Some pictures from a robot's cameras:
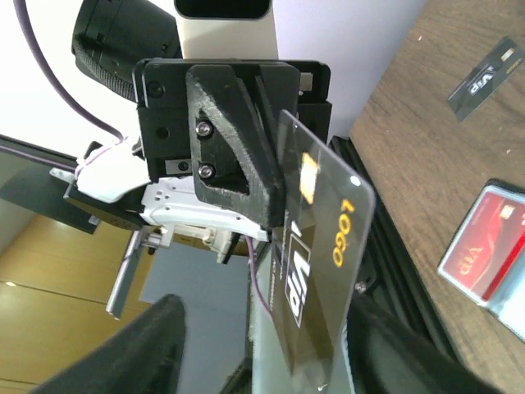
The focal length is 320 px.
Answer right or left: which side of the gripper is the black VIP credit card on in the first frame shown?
Right.

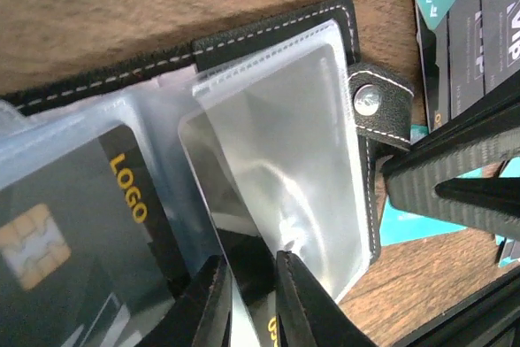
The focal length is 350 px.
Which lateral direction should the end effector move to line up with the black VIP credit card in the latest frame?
Left.

